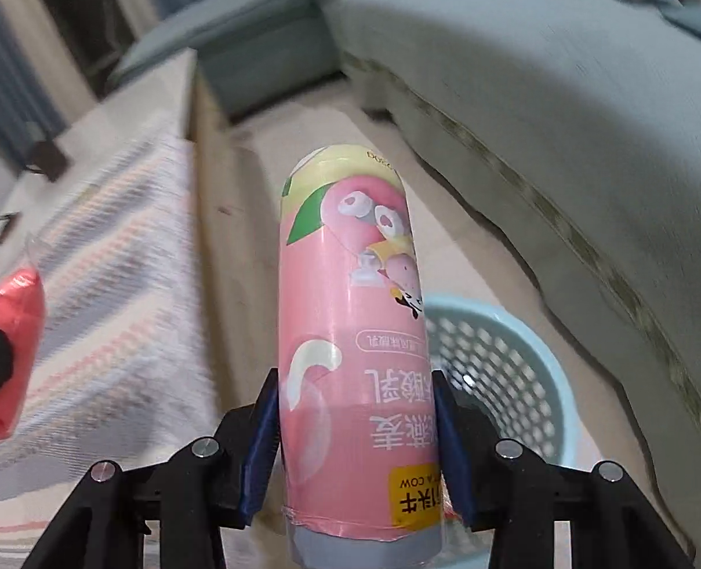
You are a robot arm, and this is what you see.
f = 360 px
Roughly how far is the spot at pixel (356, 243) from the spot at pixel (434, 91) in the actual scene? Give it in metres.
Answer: Around 0.587m.
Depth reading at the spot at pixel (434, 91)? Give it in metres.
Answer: That's 0.568m.
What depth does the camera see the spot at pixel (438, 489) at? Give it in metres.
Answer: 0.089m, roughly.
